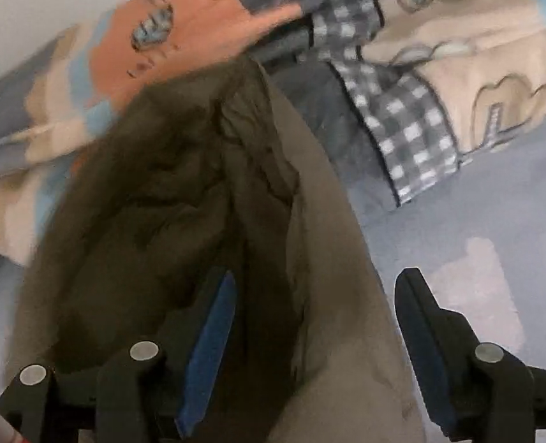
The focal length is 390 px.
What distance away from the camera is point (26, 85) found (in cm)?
40.8

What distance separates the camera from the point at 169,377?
0.252 feet

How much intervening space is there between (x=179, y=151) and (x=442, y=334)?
156 mm

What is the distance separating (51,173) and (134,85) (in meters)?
0.118

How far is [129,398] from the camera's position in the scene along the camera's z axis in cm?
6.7

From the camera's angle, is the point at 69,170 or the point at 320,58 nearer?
the point at 320,58

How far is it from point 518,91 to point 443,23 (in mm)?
79

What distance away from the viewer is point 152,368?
0.249ft

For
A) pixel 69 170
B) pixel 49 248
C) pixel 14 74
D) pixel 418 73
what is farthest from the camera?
pixel 14 74

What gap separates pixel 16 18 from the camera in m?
0.580

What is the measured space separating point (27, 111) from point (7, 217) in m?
0.125

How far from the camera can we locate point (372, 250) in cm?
30.6

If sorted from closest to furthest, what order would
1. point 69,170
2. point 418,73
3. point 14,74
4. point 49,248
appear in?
point 49,248 → point 418,73 → point 69,170 → point 14,74

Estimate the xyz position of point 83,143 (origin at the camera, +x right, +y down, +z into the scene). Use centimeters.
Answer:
(-18.1, -6.8, 33.5)

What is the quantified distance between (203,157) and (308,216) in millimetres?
78

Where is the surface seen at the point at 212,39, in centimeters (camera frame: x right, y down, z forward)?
(-5.8, -16.2, 32.5)

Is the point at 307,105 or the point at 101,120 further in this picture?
the point at 101,120

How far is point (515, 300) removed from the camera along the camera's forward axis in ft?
0.814

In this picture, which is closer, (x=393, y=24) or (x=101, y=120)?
(x=393, y=24)

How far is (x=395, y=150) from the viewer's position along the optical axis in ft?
0.877

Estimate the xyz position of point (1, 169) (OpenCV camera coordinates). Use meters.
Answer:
(-0.280, -0.042, 0.330)

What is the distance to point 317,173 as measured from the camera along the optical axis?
0.149 meters

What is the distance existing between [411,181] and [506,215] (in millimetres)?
89
